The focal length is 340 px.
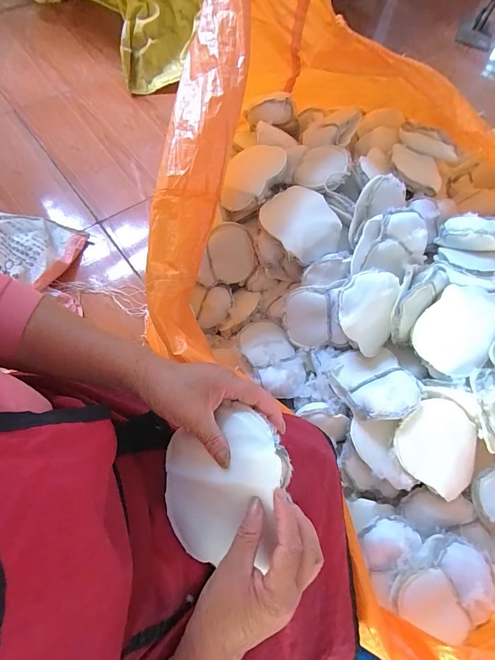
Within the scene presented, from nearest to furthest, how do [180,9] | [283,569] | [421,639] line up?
1. [283,569]
2. [421,639]
3. [180,9]

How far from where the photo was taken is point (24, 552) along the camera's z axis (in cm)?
16.8

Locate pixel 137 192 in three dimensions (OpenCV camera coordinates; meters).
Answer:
(-0.342, -0.430, 1.070)

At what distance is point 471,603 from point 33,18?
218.7 cm

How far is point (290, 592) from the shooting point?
0.271m

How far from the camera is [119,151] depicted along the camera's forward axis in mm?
1121

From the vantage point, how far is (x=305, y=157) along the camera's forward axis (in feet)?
2.578

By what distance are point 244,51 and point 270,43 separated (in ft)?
0.691

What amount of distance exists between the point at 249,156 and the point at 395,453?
71.6cm

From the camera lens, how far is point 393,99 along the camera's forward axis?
35.73 inches

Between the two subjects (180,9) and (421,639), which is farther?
(180,9)

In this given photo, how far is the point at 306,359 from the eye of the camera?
75.7 centimetres

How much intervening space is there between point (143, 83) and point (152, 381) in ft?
4.352

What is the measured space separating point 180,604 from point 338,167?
2.627 ft

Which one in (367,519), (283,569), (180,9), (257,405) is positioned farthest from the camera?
(180,9)

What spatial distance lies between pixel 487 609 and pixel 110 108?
1744 mm

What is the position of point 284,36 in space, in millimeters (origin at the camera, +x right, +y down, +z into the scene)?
(79, -624, 729)

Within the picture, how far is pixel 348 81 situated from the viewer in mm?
848

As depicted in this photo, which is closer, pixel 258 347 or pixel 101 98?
pixel 258 347

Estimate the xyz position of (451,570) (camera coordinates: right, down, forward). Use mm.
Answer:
(327, 386, 550)

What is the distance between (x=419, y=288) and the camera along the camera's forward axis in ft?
2.106

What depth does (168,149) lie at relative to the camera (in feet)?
1.989

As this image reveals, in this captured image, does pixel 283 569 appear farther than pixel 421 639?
No
